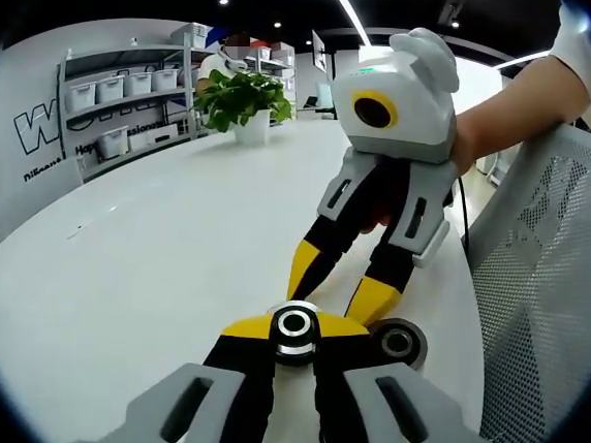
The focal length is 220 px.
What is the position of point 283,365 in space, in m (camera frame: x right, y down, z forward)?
(-0.008, 0.088, 0.114)

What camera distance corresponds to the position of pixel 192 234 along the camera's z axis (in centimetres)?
25.3

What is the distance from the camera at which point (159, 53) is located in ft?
4.980

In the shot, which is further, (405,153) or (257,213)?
(257,213)

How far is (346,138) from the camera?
77.1cm

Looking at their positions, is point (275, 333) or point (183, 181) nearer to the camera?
point (275, 333)

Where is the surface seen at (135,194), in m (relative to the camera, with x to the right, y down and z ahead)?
(-0.375, -0.059, 0.412)

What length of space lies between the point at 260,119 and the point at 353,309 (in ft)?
2.426

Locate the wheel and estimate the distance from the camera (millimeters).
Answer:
(294, 325), 124 millimeters

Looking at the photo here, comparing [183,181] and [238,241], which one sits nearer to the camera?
[238,241]

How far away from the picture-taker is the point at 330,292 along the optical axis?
168 mm

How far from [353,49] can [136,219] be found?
5941mm

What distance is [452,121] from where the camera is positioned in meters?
0.102

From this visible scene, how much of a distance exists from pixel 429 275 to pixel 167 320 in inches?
9.05

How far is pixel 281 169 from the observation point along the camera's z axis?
1.498 ft

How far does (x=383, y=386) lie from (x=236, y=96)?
788 mm

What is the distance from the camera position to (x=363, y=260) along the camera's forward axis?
0.199 meters

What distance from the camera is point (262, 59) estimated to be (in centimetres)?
292.2
